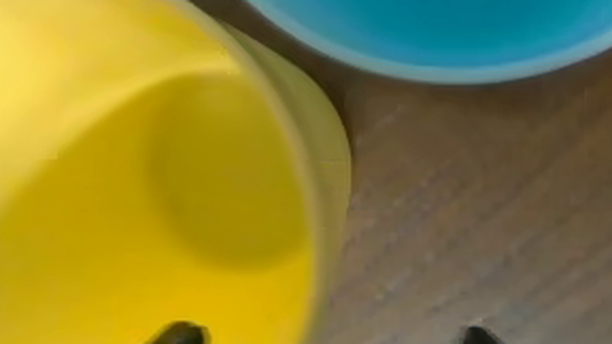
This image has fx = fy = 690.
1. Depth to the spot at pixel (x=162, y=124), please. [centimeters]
17.6 centimeters
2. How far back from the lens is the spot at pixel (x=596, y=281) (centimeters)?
15.9 centimeters
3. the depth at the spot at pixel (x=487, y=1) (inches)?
6.1 inches
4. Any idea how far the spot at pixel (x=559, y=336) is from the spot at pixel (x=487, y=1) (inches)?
3.2 inches
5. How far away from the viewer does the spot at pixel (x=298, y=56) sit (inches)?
6.7 inches
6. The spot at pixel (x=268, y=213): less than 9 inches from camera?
yes
